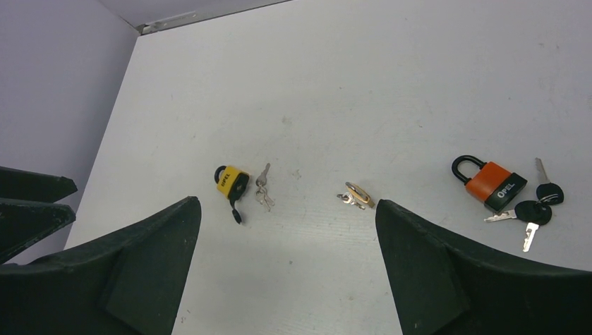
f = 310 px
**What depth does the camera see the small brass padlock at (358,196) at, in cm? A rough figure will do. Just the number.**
41

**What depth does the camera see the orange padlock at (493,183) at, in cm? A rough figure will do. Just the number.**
34

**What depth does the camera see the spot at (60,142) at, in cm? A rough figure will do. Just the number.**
67

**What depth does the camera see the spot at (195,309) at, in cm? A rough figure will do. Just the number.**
47

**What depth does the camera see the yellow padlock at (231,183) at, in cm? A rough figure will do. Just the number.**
47

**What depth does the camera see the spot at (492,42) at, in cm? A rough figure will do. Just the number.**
41

